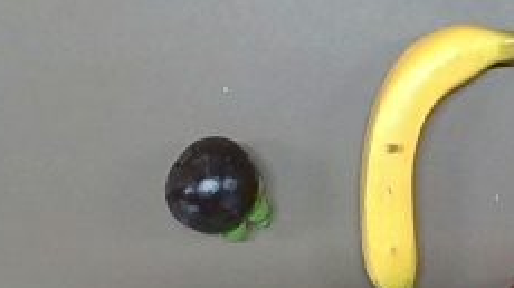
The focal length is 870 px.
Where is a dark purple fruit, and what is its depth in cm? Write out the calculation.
Location: (213, 181)
Opposite edges: (172, 213), (256, 171)
Apparent size = sqrt((256 - 172)**2 + (213 - 171)**2) = 94 px
Actual size ~ 6.0 cm
Distance from the camera = focal length * actual size / apparent size = 870 * 6.0 / 94 = 55.5 cm
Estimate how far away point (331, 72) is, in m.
0.57
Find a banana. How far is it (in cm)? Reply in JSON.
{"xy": [452, 56], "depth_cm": 53.2}
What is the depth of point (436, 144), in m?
0.57
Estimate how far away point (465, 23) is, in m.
0.56
